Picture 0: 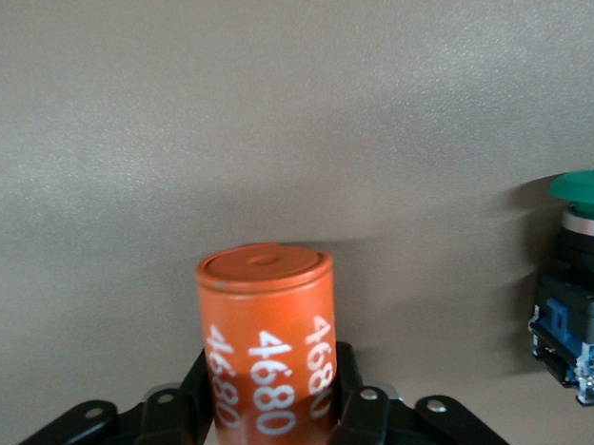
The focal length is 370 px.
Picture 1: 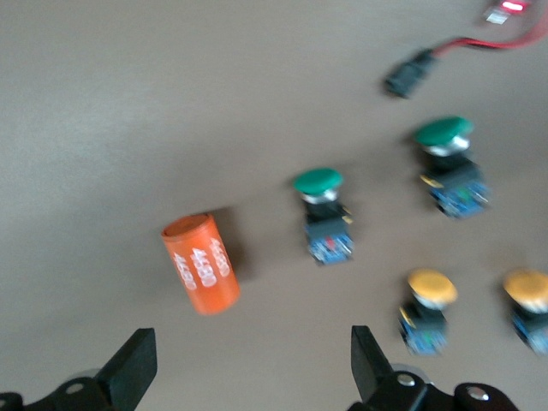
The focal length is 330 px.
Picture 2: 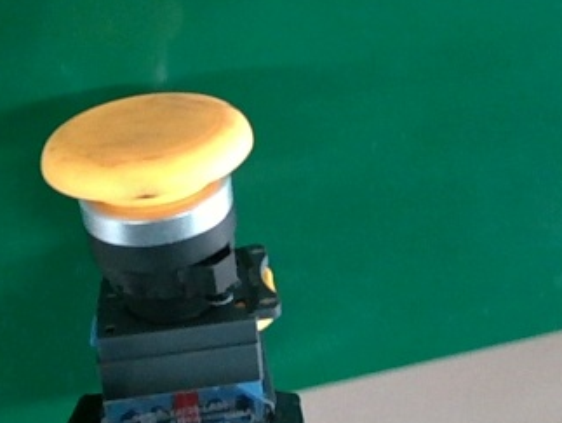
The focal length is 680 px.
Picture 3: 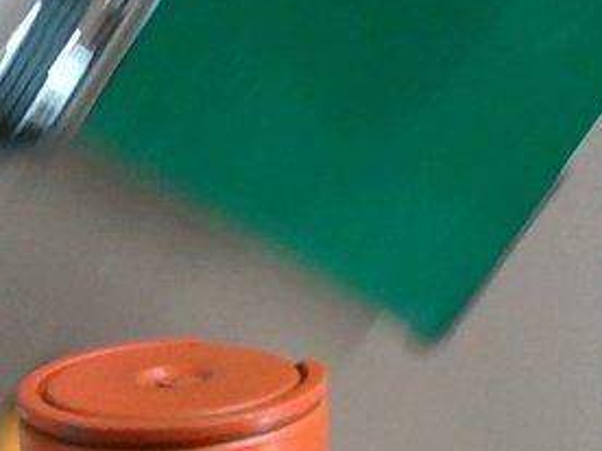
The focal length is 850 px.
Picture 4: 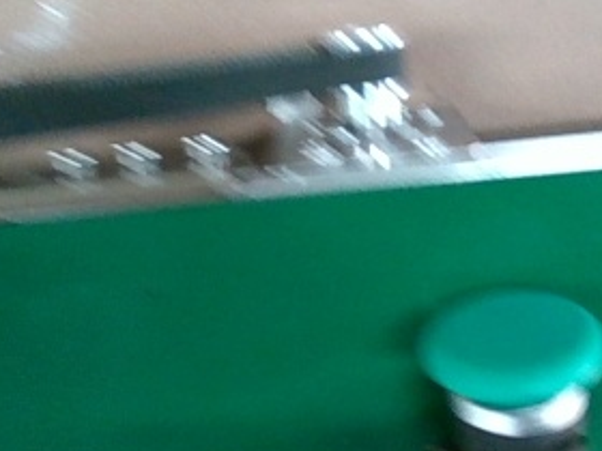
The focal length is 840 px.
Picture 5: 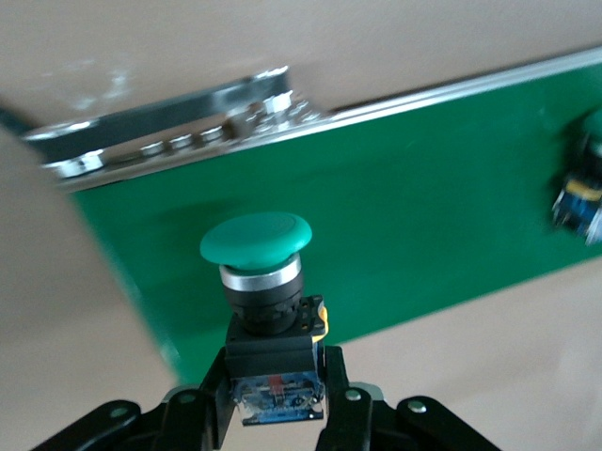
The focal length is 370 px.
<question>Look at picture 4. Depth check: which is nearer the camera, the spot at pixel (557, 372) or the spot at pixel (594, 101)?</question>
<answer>the spot at pixel (557, 372)</answer>
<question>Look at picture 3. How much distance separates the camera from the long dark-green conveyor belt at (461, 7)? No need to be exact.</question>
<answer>about 27 cm</answer>
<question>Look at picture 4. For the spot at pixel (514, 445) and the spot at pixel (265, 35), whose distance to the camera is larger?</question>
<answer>the spot at pixel (265, 35)</answer>
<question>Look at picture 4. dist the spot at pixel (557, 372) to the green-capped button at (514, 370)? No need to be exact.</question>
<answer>about 1 cm</answer>
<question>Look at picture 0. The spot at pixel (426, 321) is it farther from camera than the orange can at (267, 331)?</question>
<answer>yes</answer>
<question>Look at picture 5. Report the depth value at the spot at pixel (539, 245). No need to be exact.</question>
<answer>about 25 cm</answer>
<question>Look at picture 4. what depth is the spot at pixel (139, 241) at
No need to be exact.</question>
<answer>about 19 cm</answer>
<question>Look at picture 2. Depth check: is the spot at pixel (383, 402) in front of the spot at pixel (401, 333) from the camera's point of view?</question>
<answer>no</answer>
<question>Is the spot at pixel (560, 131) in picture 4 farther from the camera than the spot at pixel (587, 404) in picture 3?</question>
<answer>no</answer>
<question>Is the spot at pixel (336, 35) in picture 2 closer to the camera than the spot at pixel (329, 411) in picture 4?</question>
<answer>yes</answer>
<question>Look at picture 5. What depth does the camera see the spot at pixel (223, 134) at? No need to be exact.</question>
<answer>about 18 cm</answer>
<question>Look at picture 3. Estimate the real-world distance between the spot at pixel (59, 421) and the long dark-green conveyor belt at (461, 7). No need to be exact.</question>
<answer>about 20 cm</answer>
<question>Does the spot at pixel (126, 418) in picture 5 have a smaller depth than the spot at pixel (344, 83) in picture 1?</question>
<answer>yes</answer>
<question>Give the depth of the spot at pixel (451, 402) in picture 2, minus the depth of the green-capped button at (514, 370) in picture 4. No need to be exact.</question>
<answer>19 cm</answer>
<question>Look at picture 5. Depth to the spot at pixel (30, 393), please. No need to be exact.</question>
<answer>about 29 cm</answer>
